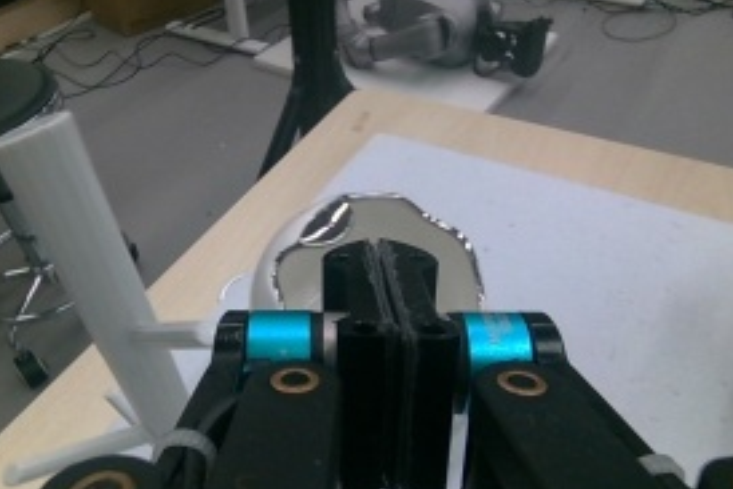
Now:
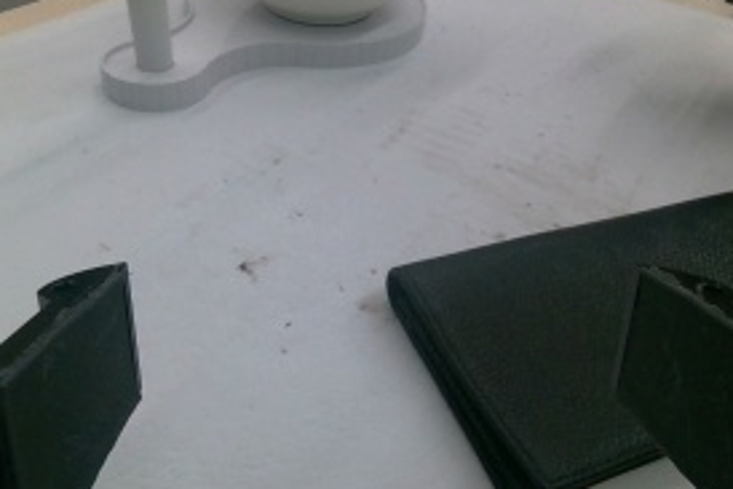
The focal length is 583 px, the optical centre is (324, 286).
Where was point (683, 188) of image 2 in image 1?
out of view
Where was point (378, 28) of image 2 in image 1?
hidden
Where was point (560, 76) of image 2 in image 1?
[639, 416]
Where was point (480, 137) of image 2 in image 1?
out of view
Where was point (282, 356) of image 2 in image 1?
out of view
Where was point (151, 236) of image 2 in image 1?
out of view
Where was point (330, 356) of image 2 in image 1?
out of view
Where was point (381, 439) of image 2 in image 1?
out of view
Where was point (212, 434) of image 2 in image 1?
out of view
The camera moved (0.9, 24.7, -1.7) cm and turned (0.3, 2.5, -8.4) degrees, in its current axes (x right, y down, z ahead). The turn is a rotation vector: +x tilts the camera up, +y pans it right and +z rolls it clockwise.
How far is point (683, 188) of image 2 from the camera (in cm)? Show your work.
In image 1: out of view, so can't triangulate
Estimated depth: about 30.1 cm
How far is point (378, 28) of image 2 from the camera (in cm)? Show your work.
In image 1: hidden, so can't triangulate
Estimated depth: about 37.7 cm
